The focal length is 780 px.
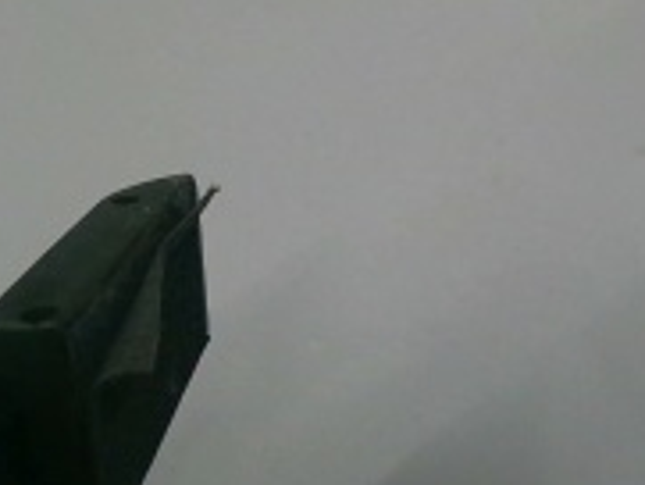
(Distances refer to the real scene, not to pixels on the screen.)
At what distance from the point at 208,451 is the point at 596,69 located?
125 millimetres

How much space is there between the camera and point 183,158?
0.605 feet

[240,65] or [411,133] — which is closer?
[411,133]

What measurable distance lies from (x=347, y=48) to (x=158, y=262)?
5.01 inches

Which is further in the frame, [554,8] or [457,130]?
[554,8]

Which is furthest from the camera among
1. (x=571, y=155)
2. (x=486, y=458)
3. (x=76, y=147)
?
(x=76, y=147)

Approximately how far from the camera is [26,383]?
7.1cm

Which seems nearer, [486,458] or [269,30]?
[486,458]

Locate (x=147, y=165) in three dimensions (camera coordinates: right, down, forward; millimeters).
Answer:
(-40, -18, 184)

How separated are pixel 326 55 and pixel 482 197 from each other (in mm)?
61

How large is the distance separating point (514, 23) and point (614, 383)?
10.2 cm

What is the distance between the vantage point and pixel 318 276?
6.32 inches

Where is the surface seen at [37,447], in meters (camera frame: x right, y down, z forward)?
(-0.025, 0.018, 0.073)

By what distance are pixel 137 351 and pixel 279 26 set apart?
14.5 cm

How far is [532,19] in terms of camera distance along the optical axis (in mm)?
197

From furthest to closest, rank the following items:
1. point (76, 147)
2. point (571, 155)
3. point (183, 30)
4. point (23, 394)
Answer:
1. point (183, 30)
2. point (76, 147)
3. point (571, 155)
4. point (23, 394)

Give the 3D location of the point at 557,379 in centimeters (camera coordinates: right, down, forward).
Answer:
(4.3, 2.5, 14.0)

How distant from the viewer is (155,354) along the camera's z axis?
0.09 m

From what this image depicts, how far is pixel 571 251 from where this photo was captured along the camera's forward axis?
15.5cm

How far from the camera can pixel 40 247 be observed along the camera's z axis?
0.17 meters

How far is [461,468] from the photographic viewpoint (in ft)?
0.44

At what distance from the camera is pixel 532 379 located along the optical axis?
5.54 inches

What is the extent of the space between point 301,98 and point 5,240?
0.07m
